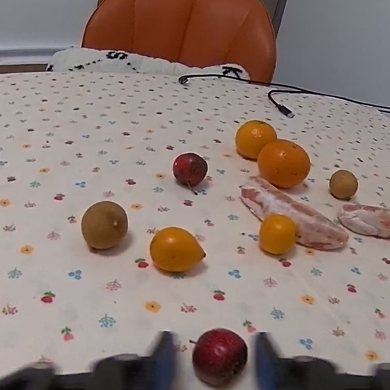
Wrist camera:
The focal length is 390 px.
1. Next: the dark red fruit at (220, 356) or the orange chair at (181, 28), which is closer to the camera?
dark red fruit
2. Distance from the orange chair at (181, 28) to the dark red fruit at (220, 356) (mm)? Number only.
963
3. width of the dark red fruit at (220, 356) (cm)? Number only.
2.3
